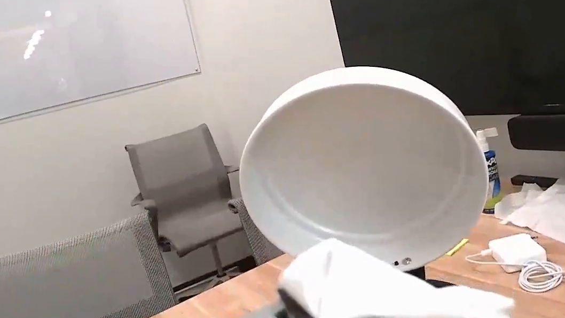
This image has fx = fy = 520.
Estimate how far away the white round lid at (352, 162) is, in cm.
35.8
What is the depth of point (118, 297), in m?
1.115
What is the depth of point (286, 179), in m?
0.397
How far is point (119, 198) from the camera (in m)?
2.624
